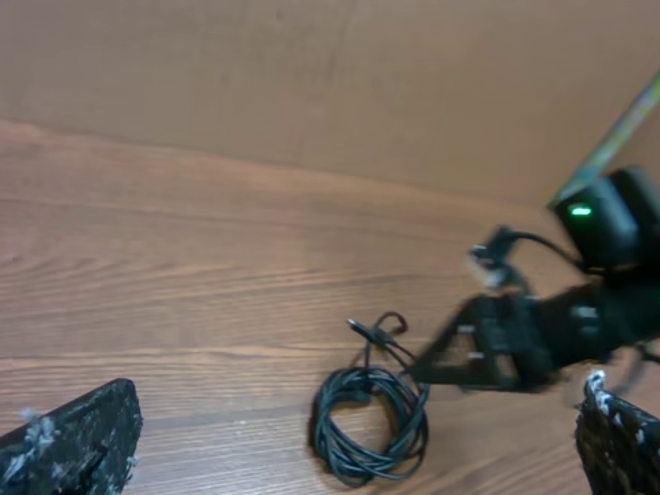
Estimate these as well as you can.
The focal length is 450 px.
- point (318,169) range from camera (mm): 816
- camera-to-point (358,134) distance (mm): 789
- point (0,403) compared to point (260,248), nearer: point (0,403)
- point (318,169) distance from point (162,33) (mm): 324
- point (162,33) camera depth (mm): 601
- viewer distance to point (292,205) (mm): 701
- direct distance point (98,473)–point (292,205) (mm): 624
